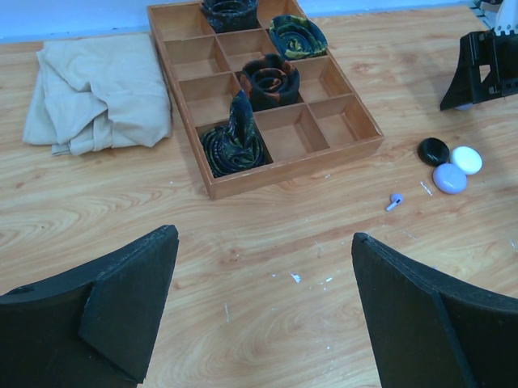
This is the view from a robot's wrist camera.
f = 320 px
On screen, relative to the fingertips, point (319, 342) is lower.
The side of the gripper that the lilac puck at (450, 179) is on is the right.
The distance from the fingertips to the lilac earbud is 36.2 centimetres.
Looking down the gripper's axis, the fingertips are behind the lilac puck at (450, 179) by 24.6 centimetres.
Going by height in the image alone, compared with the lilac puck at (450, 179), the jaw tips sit lower.
